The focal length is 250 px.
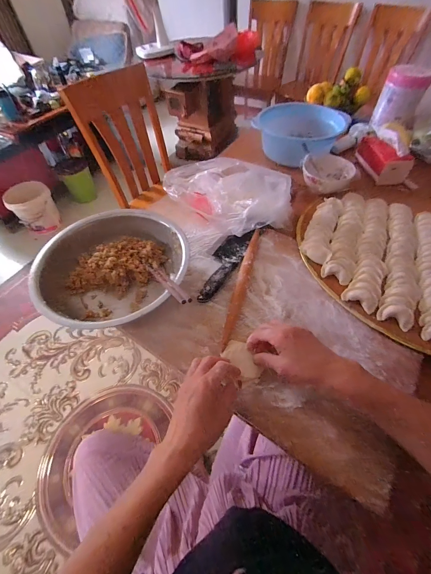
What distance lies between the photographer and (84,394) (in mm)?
1119

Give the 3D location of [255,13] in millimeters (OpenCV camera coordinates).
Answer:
(317, -2158, 2001)

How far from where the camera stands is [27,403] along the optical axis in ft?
3.655

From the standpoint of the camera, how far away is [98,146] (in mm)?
1063

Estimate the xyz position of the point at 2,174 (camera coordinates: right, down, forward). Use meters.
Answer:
(-1.311, -0.691, 1.561)

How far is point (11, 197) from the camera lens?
1.549 meters

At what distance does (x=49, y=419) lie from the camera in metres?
1.051

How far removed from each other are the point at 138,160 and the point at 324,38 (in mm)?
1739

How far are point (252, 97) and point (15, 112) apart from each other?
182.4 centimetres

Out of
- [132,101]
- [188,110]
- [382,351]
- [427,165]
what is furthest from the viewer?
[188,110]

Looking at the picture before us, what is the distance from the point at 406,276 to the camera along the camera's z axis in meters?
0.495

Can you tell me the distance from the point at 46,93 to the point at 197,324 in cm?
219.4

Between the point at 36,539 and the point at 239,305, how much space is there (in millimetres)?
1071

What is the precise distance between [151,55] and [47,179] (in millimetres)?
1094

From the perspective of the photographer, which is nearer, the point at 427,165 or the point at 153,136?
the point at 427,165

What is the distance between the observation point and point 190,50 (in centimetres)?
169.0

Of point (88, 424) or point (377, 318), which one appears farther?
point (88, 424)

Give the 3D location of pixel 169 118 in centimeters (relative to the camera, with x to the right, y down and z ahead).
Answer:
(-36.0, -133.5, 200.6)

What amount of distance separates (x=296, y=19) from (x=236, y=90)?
603 mm

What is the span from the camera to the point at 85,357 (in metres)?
1.207

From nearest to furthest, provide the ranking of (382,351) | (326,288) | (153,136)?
(382,351)
(326,288)
(153,136)

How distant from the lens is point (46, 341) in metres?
1.258

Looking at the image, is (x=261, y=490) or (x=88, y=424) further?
(x=88, y=424)
